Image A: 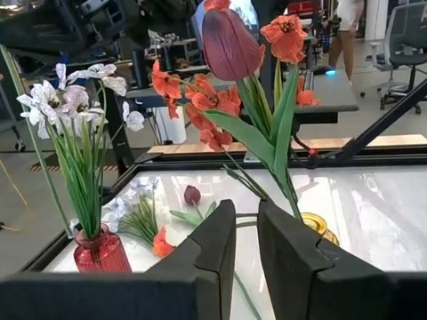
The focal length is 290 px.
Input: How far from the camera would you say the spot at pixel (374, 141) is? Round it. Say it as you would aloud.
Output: seventy-one centimetres
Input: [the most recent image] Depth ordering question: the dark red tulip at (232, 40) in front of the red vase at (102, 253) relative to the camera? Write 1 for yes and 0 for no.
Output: 1
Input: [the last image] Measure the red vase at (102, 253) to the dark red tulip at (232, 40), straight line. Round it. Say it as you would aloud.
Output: twenty-five centimetres
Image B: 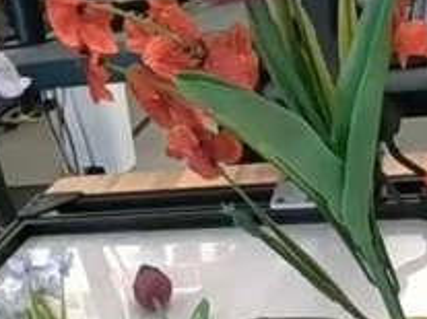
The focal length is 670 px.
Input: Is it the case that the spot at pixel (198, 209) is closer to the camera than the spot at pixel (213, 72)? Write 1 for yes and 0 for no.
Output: 0
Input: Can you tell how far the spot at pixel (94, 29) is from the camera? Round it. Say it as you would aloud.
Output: twenty-five centimetres
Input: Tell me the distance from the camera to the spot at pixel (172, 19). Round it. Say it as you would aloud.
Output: twenty-two centimetres
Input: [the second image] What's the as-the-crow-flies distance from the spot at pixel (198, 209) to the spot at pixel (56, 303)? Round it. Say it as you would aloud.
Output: twenty centimetres
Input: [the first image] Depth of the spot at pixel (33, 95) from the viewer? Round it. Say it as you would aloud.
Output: twenty centimetres
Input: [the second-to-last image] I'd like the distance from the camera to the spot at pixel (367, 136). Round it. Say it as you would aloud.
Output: sixty centimetres
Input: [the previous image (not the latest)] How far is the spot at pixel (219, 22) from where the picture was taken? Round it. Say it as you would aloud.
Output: seventeen centimetres
